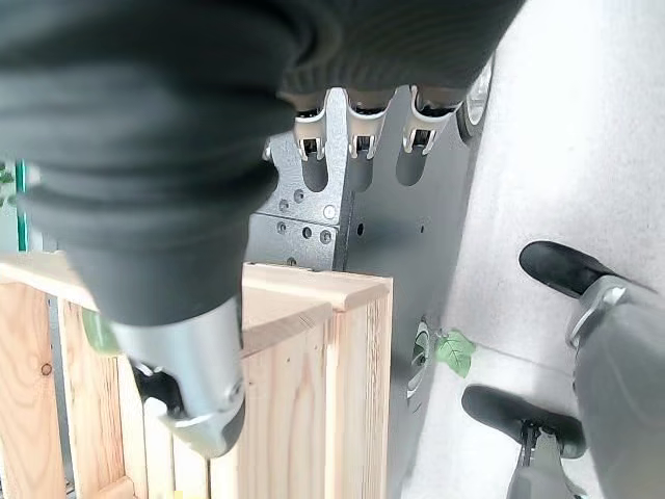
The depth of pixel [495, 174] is fifty-seven centimetres.
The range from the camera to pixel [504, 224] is fifty-seven centimetres.
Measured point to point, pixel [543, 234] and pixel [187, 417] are sixty-three centimetres apart.
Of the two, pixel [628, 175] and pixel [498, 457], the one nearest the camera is pixel [628, 175].
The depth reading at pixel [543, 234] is fifty-five centimetres.
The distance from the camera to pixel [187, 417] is eight centimetres.
